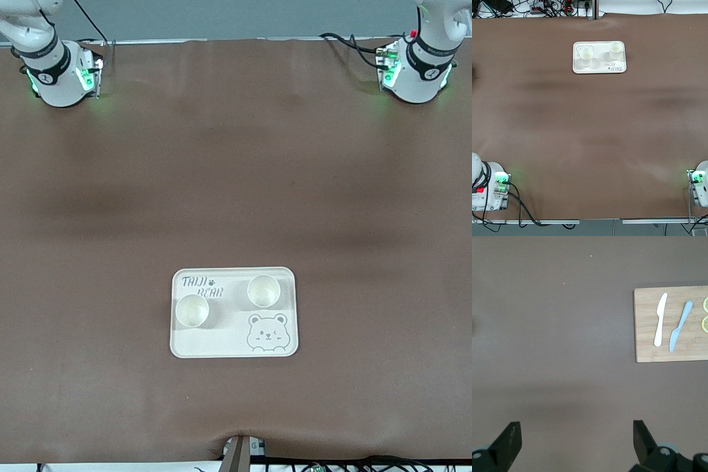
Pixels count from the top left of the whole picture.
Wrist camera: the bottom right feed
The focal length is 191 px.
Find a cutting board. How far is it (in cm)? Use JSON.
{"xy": [687, 324], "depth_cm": 60.9}
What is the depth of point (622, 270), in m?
0.622
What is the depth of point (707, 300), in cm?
60.6
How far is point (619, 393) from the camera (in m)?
0.628
